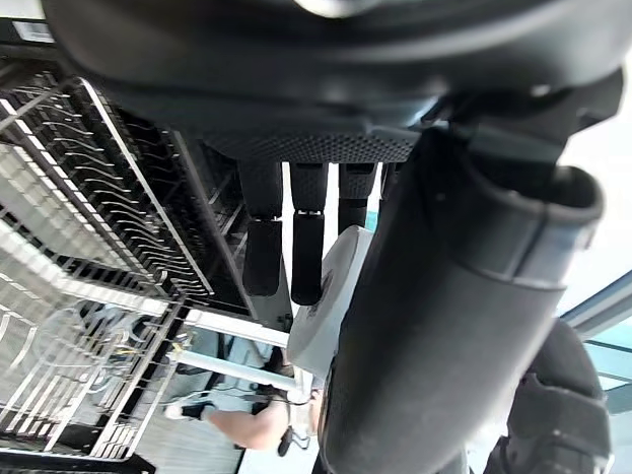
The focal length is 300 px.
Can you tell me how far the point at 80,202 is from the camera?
0.479m

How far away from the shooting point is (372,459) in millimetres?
70

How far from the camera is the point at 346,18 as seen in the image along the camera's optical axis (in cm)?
3.8

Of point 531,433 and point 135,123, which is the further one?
point 135,123

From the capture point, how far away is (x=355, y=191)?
14.3 centimetres

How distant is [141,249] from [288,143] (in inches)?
23.50

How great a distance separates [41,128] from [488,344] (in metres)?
0.511

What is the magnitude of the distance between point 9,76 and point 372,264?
434 mm

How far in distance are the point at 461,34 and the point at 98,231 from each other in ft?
2.107

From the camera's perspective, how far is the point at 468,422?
0.059m

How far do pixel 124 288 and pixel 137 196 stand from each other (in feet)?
0.945

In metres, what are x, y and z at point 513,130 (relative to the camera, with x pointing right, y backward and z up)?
(0.029, -0.044, 0.016)

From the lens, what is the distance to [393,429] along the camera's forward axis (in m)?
0.063

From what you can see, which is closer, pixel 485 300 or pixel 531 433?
pixel 485 300

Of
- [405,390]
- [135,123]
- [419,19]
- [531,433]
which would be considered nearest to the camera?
[419,19]

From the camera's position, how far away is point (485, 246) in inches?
1.71

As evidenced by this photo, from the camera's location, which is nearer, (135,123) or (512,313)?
(512,313)

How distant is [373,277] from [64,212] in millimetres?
626

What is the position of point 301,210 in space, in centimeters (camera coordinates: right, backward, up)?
(-0.7, -14.8, 1.3)

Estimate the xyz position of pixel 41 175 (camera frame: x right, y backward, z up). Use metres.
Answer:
(-0.391, -0.454, 0.088)

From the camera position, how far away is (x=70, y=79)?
332 mm

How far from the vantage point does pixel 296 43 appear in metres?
0.040

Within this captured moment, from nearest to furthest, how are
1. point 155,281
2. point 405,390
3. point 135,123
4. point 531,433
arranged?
point 405,390 < point 531,433 < point 135,123 < point 155,281
